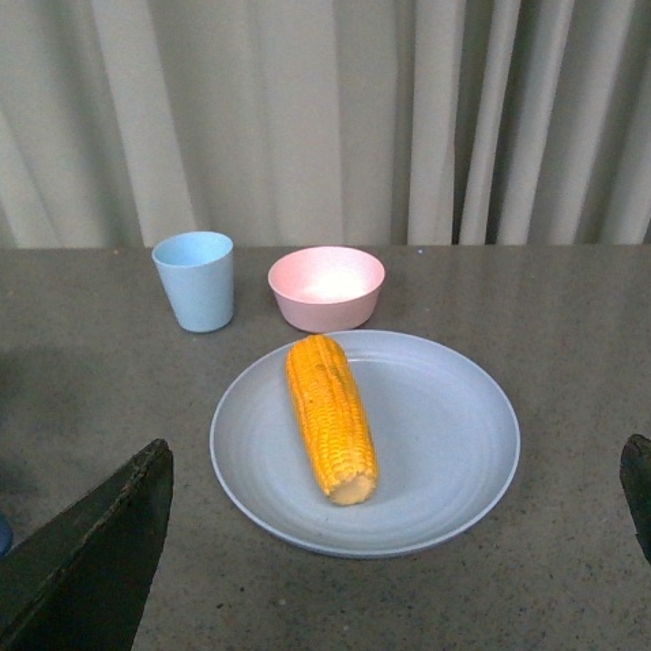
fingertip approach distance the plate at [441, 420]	26.0 centimeters
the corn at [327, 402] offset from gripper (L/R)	left by 2.5 centimeters
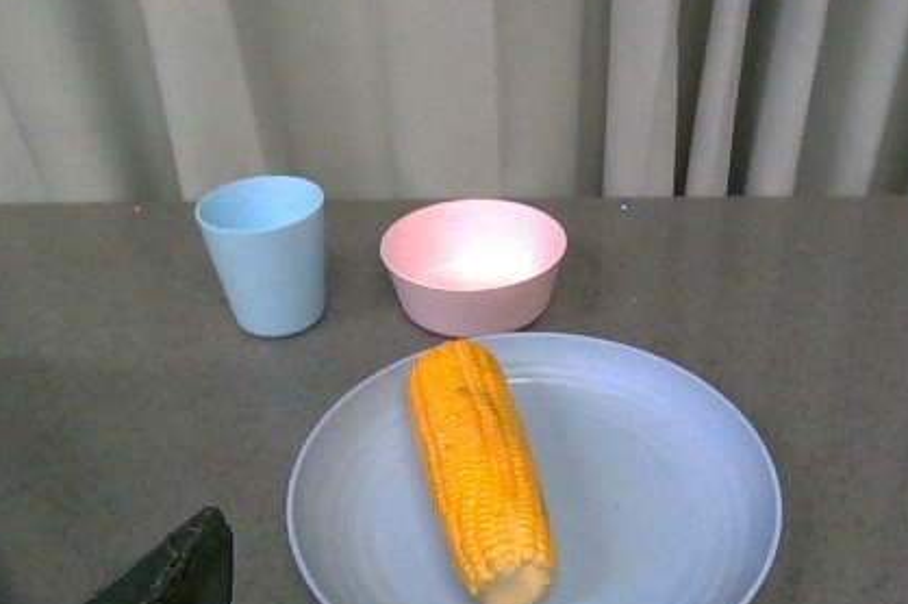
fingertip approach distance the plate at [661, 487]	25.0 centimeters
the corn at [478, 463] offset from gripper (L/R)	left by 2.4 centimeters
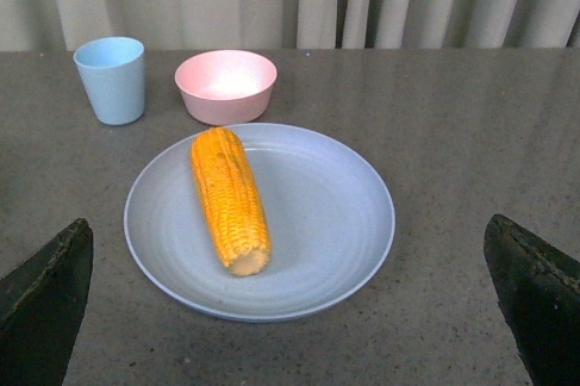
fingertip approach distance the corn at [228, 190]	22.4 centimeters
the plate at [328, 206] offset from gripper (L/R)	right by 6.2 centimeters
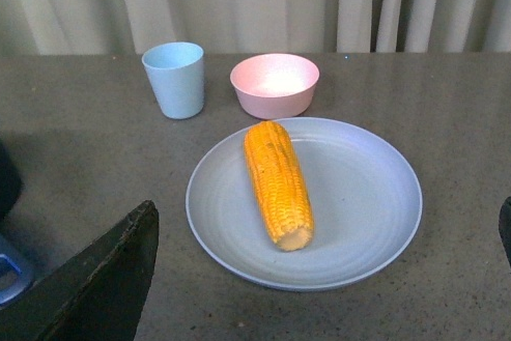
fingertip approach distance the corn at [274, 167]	23.4 centimeters
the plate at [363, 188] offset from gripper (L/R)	right by 6.2 centimeters
